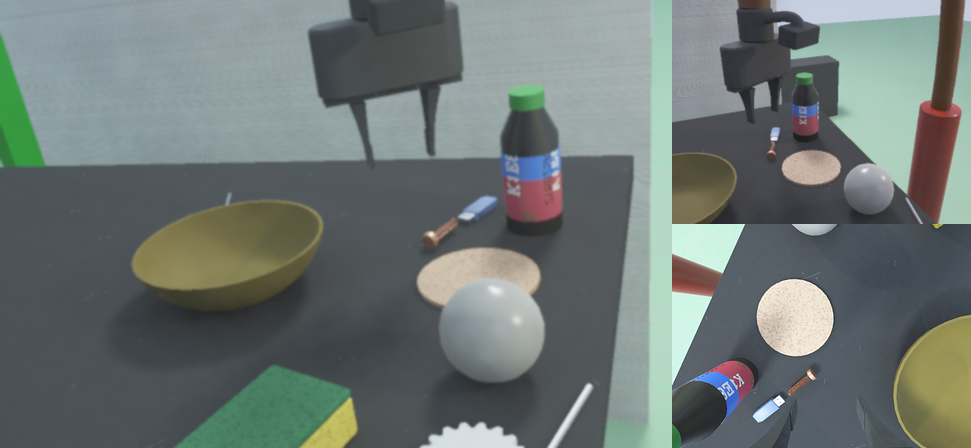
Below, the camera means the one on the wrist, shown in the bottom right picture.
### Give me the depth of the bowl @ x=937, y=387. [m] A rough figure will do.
That's 0.22 meters.

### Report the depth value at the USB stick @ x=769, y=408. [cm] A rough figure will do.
I'd estimate 22 centimeters.

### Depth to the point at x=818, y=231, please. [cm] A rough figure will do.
It's about 16 centimeters away.

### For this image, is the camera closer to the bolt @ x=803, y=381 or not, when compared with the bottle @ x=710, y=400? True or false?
false

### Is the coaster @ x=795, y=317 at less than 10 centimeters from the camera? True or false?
false

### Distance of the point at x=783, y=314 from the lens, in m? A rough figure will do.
It's 0.21 meters away.

